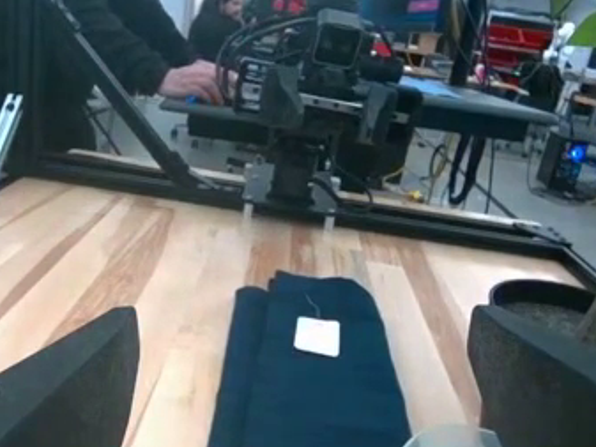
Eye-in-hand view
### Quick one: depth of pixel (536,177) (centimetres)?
526.7 cm

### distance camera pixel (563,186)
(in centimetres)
495.7 cm

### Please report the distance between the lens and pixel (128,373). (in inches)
3.7 in

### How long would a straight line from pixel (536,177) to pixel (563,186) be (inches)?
13.3 in

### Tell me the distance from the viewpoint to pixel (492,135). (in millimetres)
1224 mm

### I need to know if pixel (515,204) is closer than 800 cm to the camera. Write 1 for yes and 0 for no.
1

